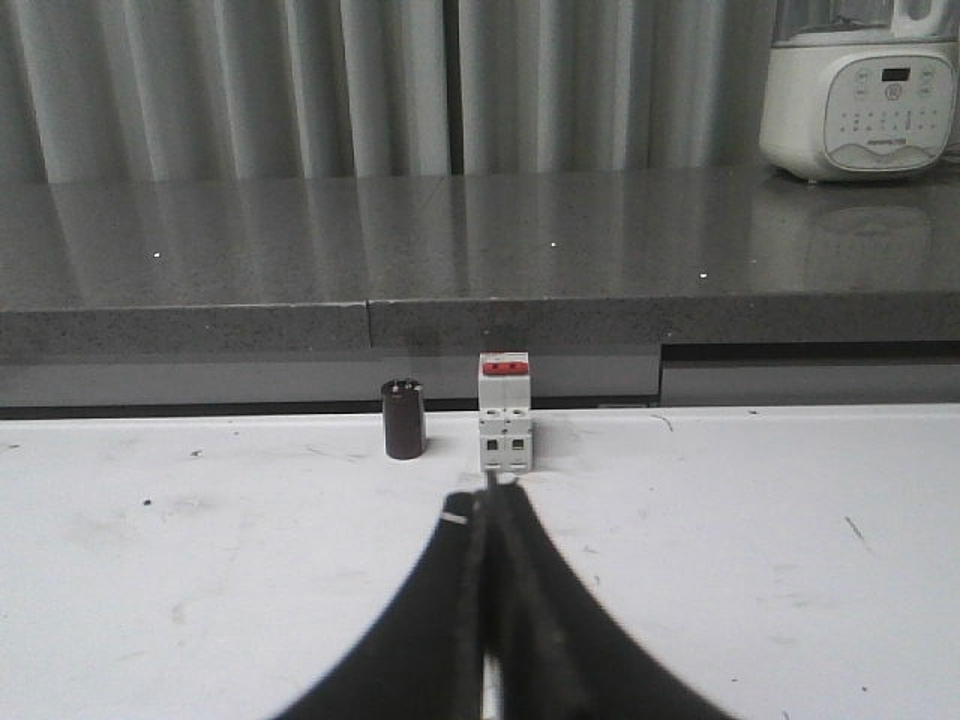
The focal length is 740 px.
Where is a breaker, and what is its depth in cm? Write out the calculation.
Pixel: (506, 408)
Endpoints: (506, 353), (506, 471)
Span in pixels = 471 - 353 = 118 px
Real span ≈ 8.2 cm
Depth = focal length * real span / span in pixels = 740 * 8.2 / 118 = 51.4 cm
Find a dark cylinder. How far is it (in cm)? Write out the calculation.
Pixel: (402, 419)
Endpoints: (401, 380), (406, 459)
Span in pixels = sqrt((406 - 401)^2 + (459 - 380)^2) = 79 px
Real span ≈ 5.8 cm
Depth = focal length * real span / span in pixels = 740 * 5.8 / 79 = 54.3 cm
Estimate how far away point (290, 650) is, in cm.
36.7
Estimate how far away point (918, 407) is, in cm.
58.1
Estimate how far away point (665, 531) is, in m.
0.446
